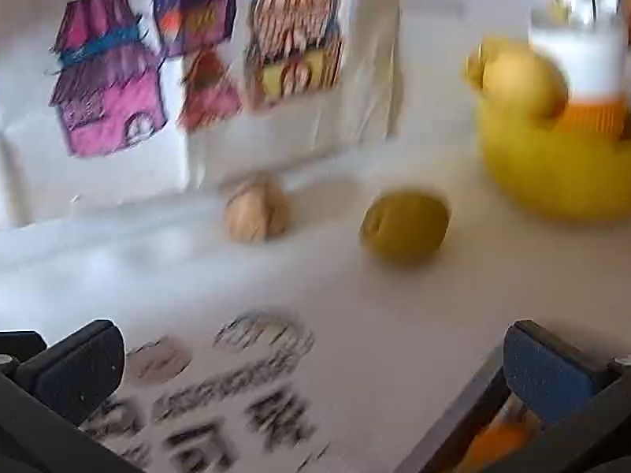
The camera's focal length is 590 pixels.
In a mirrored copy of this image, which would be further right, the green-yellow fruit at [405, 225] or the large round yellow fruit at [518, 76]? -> the green-yellow fruit
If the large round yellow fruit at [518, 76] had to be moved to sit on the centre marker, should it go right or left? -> left
